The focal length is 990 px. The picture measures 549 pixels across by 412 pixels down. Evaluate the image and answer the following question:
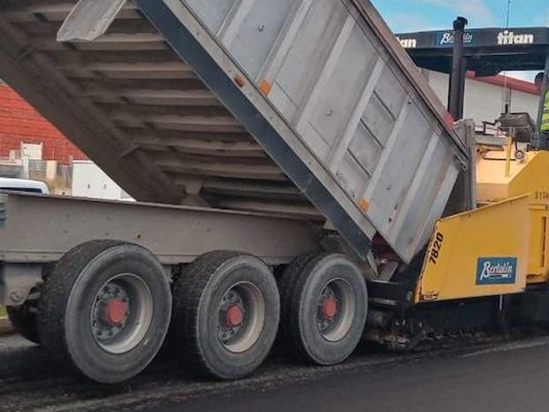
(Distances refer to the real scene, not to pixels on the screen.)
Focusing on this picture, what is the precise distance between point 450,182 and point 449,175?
64 mm

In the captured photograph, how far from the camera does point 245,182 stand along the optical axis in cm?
846

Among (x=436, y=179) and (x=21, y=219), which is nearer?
(x=21, y=219)

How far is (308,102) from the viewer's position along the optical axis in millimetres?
7524

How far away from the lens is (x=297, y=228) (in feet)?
28.2

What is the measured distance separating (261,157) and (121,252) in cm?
158

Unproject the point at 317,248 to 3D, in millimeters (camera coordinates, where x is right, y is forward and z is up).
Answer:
(375, 8770, -373)

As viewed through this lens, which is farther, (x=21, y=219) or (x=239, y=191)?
(x=239, y=191)

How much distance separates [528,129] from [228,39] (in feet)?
15.2

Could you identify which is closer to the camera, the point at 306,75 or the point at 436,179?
the point at 306,75

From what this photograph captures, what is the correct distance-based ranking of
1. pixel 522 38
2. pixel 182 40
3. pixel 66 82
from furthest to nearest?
pixel 522 38 > pixel 66 82 > pixel 182 40

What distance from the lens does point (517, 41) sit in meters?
10.1

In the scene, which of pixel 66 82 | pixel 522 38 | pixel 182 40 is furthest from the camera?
pixel 522 38

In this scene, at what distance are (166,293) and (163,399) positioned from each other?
73cm

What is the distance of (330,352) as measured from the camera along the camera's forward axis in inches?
331

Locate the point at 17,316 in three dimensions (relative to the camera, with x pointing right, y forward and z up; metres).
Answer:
(-2.03, 7.73, -0.87)

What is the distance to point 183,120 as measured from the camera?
7815mm

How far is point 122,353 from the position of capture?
265 inches

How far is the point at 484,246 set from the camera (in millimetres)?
9371

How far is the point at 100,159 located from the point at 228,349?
7.82ft

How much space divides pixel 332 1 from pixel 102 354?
10.4 feet

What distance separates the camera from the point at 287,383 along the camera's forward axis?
7.67 meters

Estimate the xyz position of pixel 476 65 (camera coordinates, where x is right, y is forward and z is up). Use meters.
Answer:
(2.13, 10.70, 1.49)
